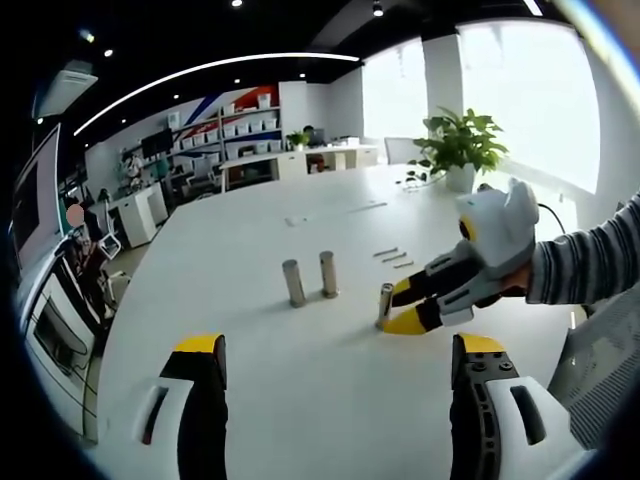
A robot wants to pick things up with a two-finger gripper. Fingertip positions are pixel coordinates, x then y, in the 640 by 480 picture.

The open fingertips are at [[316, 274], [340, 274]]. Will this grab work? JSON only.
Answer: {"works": true}

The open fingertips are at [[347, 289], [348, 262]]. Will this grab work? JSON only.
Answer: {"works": false, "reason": "misses"}

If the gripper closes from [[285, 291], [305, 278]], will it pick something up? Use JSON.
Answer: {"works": true}

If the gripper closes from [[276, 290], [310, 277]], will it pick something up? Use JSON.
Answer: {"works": true}

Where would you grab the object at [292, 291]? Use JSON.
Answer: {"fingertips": [[278, 286], [309, 280]]}

